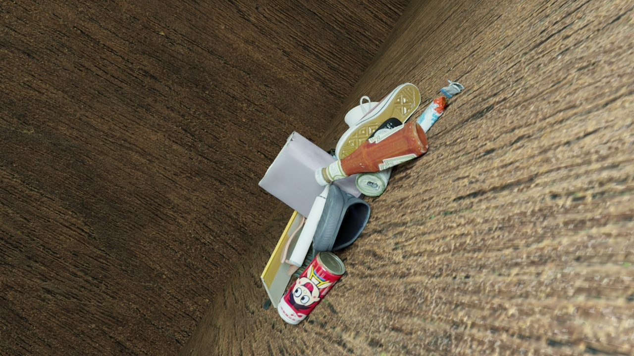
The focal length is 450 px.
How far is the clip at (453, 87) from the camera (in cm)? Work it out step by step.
Opposite edges: (459, 83), (446, 97)
Actual size parallel to the image plane ≈ 3.3 cm
Size in the image = √((459 − 446)² + (97 − 83)²) = 19 px
Distance = focal length × actual size / size in the image = 450 × 3.3 / 19 = 78.2 cm
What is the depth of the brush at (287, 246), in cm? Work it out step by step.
Opposite edges: (305, 219), (281, 263)
Actual size parallel to the image plane ≈ 11.1 cm
Size in the image = √((305 − 281)² + (263 − 219)²) = 50 px
Distance = focal length × actual size / size in the image = 450 × 11.1 / 50 = 99.9 cm
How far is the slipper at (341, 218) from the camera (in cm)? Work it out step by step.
Opposite edges: (338, 186), (316, 252)
Actual size parallel to the image plane ≈ 11.8 cm
Size in the image = √((338 − 316)² + (252 − 186)²) = 70 px
Distance = focal length × actual size / size in the image = 450 × 11.8 / 70 = 75.9 cm
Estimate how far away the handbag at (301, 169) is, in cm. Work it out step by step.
Opposite edges: (283, 146), (358, 197)
Actual size parallel to the image plane ≈ 19.4 cm
Size in the image = √((358 − 283)² + (197 − 146)²) = 91 px
Distance = focal length × actual size / size in the image = 450 × 19.4 / 91 = 95.9 cm
